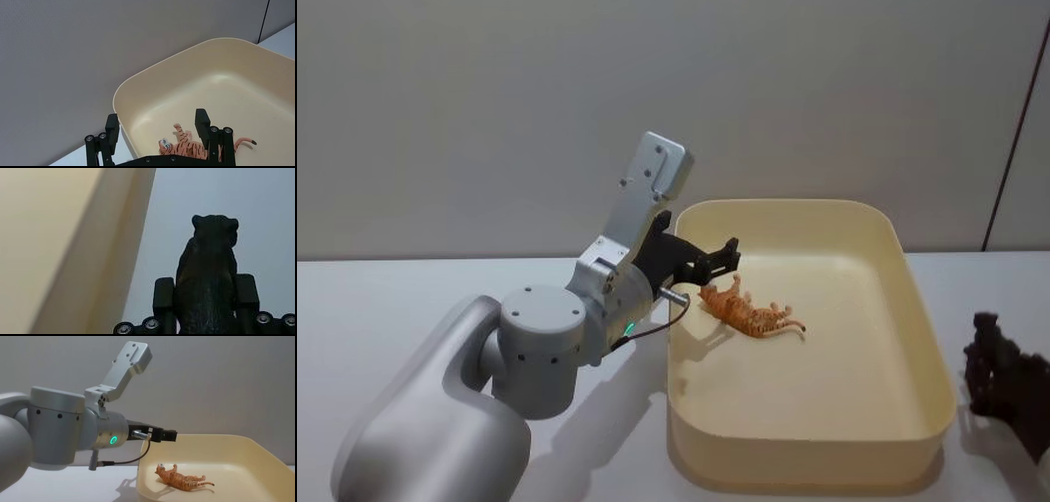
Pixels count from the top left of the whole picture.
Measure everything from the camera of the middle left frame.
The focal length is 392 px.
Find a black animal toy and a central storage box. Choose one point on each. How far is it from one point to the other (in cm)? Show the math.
Black animal toy: at (211, 252), depth ≈ 16.7 cm
Central storage box: at (92, 257), depth ≈ 21.4 cm
Offset in the image plane ≈ 6.4 cm
Depth offset = 21.4 - 16.7 = 4.7 cm
Total distance = sqrt(offset in the image plane^2 + depth offset^2) = sqrt(6.4^2 + 4.7^2) = 7.9 cm
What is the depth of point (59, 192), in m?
0.33
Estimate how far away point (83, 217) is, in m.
0.18
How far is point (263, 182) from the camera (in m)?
0.35
